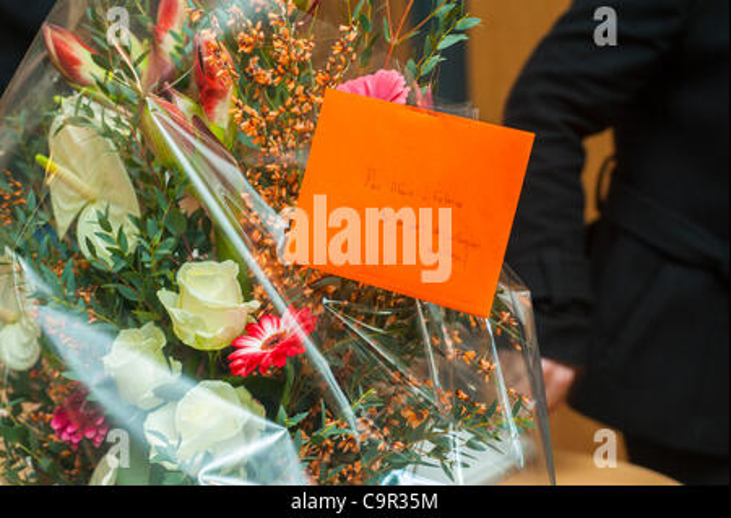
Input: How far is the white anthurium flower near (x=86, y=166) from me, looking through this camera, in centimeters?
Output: 75.8 centimeters
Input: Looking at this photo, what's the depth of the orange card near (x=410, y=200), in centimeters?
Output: 72.4 centimeters
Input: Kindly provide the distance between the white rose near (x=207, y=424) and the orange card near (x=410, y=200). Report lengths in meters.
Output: 0.220 meters
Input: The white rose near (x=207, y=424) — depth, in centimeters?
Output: 70.1 centimeters
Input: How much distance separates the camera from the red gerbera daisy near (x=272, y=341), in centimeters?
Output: 72.0 centimeters
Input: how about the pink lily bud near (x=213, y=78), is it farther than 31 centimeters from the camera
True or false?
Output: True
